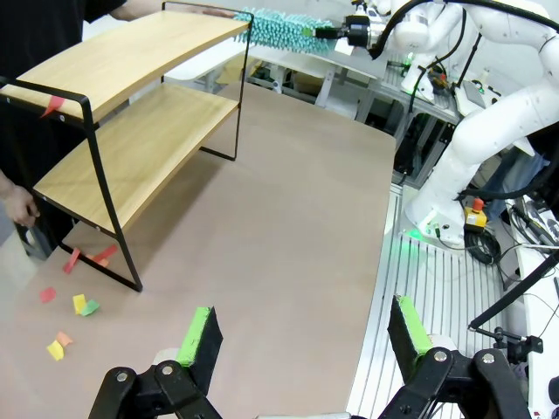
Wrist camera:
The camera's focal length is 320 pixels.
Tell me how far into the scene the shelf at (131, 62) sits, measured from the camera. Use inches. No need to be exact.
13 inches
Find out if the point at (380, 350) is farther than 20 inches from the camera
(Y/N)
Y
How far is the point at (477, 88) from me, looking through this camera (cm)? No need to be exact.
205 centimetres
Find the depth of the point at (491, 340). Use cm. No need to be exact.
70 centimetres
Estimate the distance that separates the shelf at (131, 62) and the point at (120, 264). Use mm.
356 millimetres
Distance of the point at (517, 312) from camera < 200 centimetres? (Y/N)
Y
